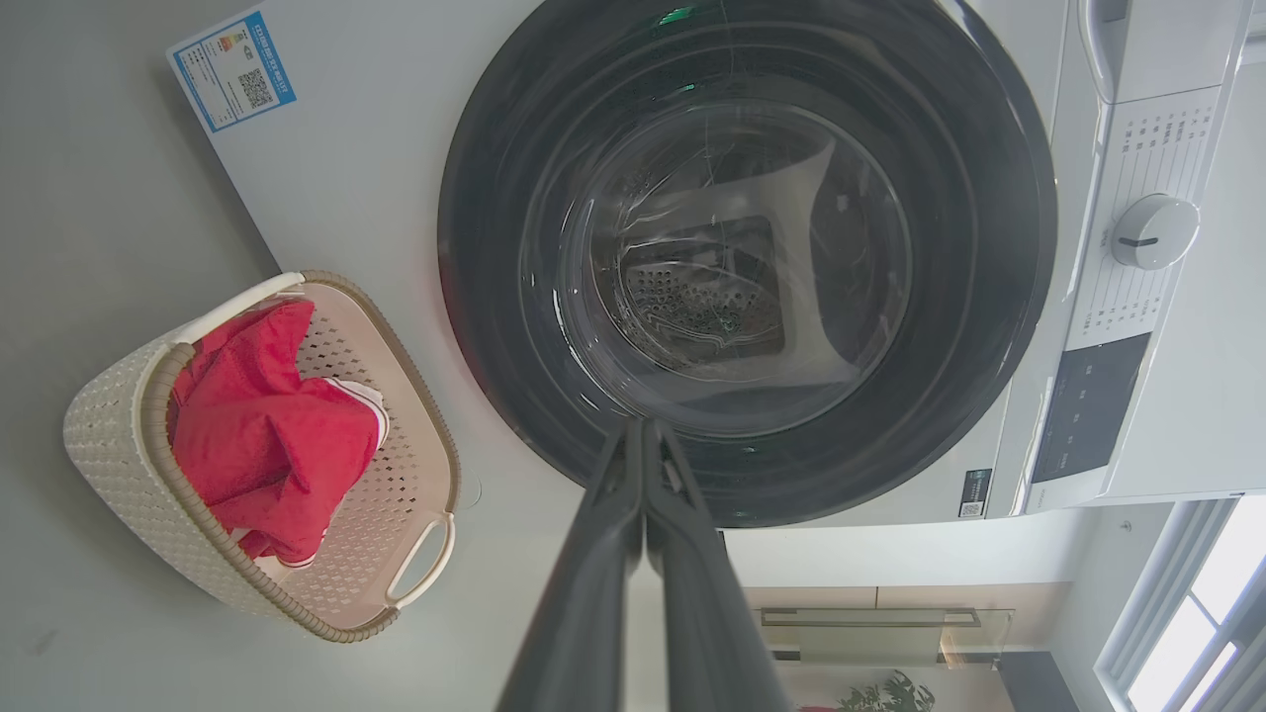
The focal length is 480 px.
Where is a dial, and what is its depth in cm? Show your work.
Location: (1148, 233)
Endpoints: (1144, 270), (1165, 194)
Span in pixels = √((1165 - 1144)² + (270 - 194)²) = 79 px
True span ≈ 5.2 cm
Distance = focal length · true span / span in pixels = 480 · 5.2 / 79 = 31.6 cm
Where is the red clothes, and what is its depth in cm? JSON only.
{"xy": [272, 434], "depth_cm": 34.4}
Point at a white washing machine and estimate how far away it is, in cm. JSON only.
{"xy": [355, 168], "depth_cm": 36.9}
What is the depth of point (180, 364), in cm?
26.5
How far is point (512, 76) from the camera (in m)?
0.31
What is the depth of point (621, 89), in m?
0.34
